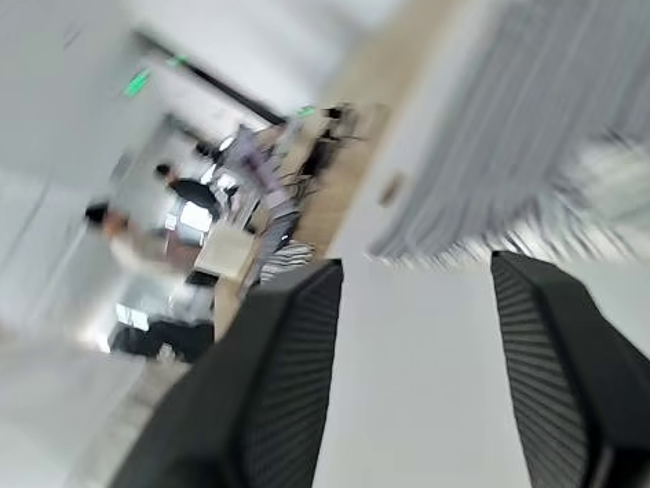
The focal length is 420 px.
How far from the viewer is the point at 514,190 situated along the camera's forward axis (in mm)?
276

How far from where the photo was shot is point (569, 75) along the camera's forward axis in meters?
0.29

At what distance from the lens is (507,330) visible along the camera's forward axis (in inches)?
3.11

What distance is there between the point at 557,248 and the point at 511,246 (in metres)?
0.04

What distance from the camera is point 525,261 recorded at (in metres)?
0.08

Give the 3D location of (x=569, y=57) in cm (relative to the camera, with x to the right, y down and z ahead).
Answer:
(19.0, -14.6, 30.6)

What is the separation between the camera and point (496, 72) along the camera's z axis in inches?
15.95

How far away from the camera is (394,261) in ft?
1.23

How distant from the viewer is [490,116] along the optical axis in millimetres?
366

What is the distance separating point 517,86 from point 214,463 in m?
0.39

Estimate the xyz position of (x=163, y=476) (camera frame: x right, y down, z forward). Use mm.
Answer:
(-19, 27, 52)

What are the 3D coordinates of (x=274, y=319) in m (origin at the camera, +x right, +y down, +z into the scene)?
(-0.008, 0.012, 0.069)

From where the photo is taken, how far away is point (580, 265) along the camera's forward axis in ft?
0.65

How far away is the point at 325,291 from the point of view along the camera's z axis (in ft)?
0.28
